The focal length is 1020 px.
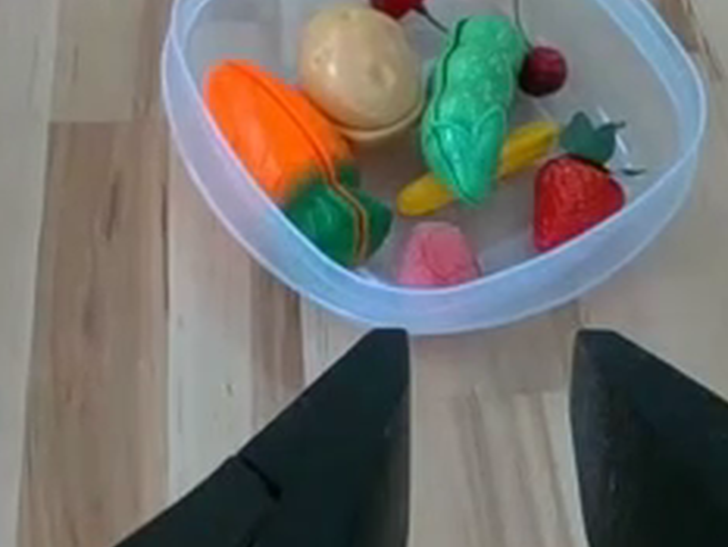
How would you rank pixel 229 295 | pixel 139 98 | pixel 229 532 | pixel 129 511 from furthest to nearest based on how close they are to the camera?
pixel 139 98 > pixel 229 295 > pixel 129 511 > pixel 229 532

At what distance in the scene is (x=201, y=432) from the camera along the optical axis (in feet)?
1.08

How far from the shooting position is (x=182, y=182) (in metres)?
0.37

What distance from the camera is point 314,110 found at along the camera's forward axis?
0.35 meters

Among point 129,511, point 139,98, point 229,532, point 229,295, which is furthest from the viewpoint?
point 139,98

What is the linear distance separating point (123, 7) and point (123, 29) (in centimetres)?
1.2

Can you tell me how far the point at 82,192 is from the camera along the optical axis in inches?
14.48

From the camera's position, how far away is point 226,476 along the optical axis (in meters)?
0.07

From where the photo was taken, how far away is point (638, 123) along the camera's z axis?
1.327ft

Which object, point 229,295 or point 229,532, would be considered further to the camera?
point 229,295

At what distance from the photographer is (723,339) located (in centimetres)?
36.1

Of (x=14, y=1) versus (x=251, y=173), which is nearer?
(x=251, y=173)

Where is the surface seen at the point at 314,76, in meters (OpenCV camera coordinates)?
(-0.017, -0.070, 0.355)

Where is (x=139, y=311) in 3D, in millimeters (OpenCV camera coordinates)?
(-75, 12, 348)

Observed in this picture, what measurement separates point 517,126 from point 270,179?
0.11 m

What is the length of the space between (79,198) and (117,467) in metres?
0.10

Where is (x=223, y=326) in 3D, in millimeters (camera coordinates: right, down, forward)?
(-47, 17, 347)

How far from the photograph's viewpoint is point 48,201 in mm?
365

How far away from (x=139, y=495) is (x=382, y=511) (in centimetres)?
25.3

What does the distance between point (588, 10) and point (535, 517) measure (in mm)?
224

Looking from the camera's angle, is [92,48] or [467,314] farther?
[92,48]

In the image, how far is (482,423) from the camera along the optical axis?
1.109 ft

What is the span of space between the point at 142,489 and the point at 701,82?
27.8cm
